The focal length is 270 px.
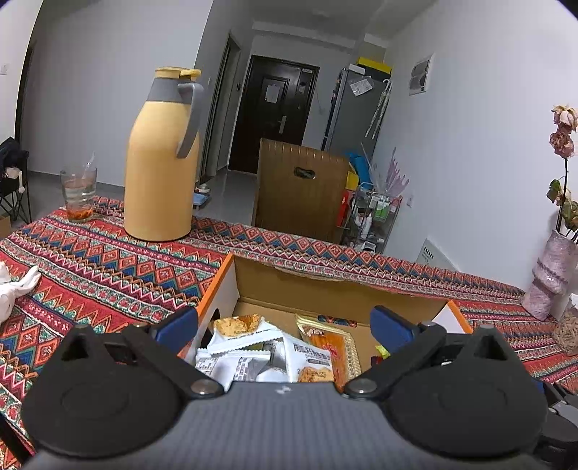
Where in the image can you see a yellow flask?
[162,162]

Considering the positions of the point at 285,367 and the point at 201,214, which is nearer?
the point at 285,367

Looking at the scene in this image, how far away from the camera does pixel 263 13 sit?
294.8cm

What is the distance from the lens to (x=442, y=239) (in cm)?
128.6

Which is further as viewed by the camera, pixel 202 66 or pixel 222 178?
pixel 222 178

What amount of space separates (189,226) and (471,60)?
172.9 cm

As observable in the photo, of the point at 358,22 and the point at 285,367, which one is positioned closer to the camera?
the point at 285,367

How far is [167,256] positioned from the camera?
41.5 centimetres

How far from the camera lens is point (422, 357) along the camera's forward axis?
0.071 metres

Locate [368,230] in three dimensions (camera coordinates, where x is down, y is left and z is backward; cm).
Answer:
(-8.4, -64.1, -201.4)

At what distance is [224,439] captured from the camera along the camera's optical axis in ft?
0.136

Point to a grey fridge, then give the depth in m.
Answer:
(352, 111), 2.591 m

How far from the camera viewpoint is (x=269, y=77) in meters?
3.951

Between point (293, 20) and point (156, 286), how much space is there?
436.4 centimetres

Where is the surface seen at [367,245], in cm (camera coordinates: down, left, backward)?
(2.7, -65.2, -205.9)

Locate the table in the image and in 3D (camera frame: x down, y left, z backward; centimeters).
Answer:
(108, 260), at (2.9, 27.5, -35.8)

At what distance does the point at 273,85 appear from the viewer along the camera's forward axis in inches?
157.65

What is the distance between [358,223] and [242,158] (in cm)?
309.4

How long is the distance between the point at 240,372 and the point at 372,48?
153.71 inches

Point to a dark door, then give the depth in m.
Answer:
(274, 111), 4.207 m

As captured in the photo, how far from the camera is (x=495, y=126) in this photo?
35.07 inches
